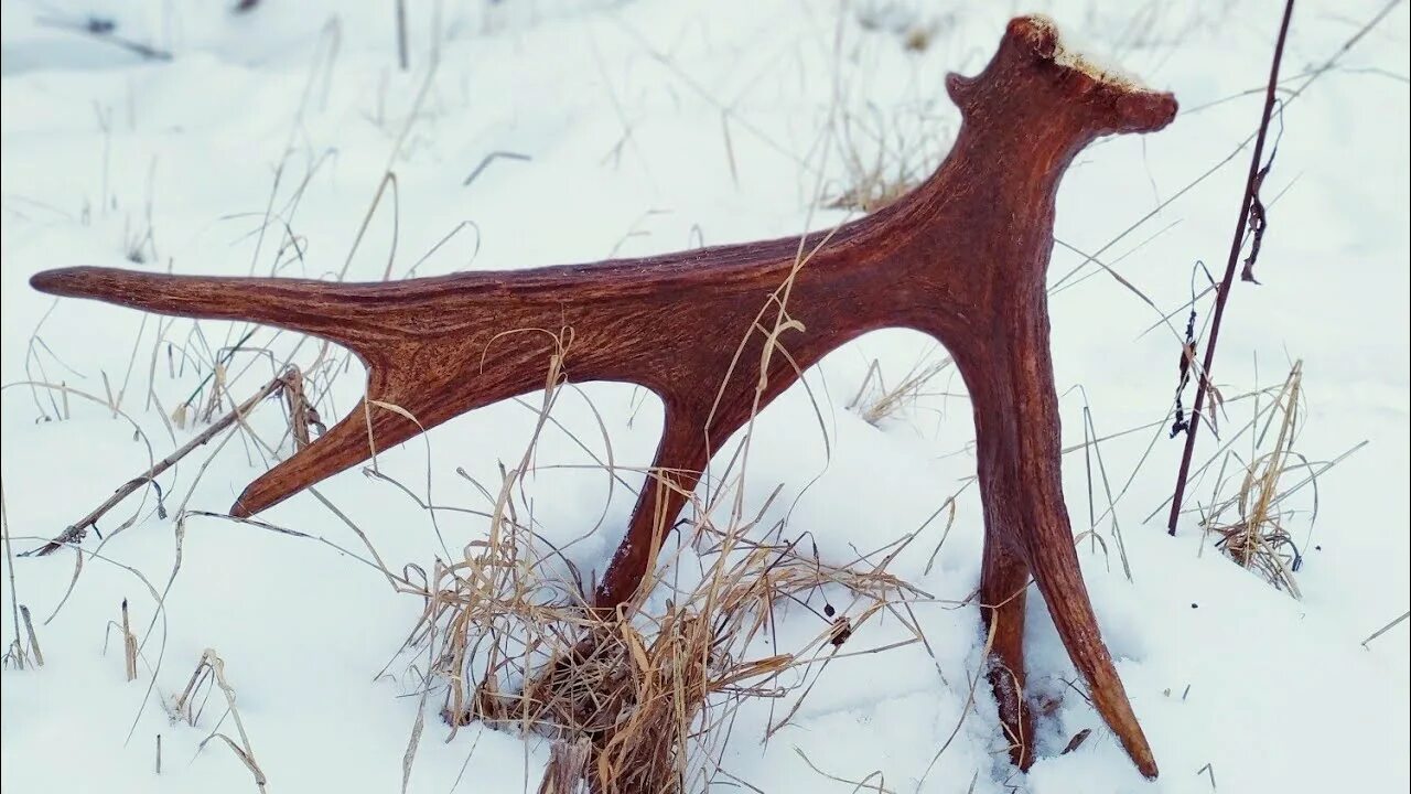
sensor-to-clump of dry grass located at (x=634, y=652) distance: 817 millimeters
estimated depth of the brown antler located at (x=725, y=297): 814 millimeters
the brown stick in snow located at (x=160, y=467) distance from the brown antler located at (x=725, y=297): 359 millimeters
